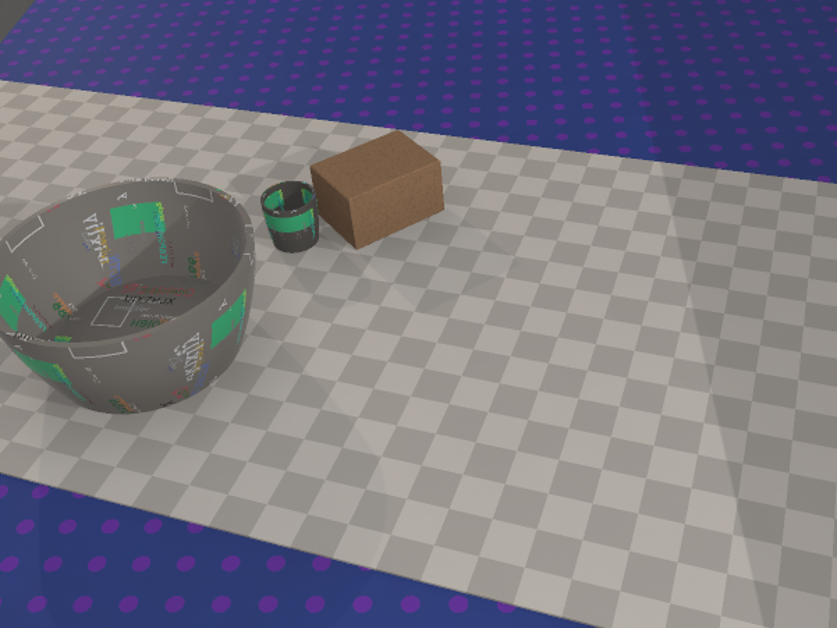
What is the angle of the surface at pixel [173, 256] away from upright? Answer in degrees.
19°
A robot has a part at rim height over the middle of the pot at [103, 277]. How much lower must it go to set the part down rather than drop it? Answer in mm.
54 millimetres
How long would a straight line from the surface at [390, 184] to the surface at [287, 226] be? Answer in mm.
62 millimetres
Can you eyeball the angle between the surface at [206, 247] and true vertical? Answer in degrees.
17°
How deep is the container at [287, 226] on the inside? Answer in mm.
27 millimetres
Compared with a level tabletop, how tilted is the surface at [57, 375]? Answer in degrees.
76°
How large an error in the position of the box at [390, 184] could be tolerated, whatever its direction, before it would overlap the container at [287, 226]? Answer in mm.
6 millimetres
